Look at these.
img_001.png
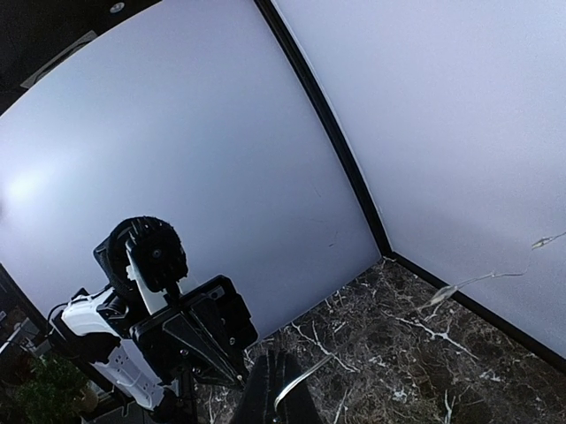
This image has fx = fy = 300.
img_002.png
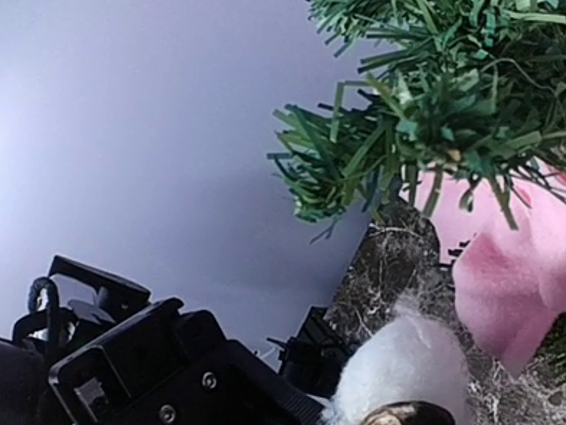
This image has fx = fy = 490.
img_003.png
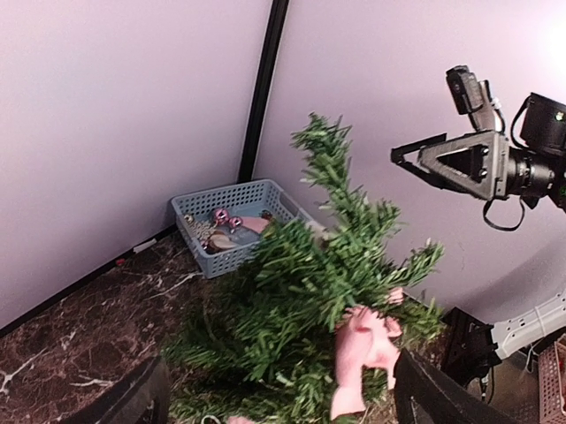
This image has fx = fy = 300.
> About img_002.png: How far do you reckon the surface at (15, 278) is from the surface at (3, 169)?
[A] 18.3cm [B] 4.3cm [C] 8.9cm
[A]
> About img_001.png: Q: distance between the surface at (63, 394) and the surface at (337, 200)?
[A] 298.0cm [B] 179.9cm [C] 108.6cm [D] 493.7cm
[C]
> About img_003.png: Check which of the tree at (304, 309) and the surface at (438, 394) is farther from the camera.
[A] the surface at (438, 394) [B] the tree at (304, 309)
[B]
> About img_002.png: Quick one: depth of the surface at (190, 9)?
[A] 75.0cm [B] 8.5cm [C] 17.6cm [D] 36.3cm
[A]
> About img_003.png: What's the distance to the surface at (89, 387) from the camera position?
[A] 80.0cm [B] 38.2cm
[B]
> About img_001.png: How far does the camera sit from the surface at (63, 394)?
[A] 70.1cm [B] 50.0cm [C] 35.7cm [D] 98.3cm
[A]
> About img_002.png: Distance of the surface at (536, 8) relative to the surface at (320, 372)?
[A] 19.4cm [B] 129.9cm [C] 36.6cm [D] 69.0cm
[D]
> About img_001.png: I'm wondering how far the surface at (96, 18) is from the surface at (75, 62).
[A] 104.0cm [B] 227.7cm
[B]
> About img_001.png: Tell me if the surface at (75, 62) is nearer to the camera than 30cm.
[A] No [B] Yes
[A]
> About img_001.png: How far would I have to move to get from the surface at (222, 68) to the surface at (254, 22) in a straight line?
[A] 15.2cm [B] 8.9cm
[A]
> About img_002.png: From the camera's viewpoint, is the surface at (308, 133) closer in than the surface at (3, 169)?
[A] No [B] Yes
[B]
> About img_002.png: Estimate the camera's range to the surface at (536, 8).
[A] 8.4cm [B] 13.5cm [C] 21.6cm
[A]
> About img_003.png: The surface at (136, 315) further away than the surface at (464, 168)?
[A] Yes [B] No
[A]
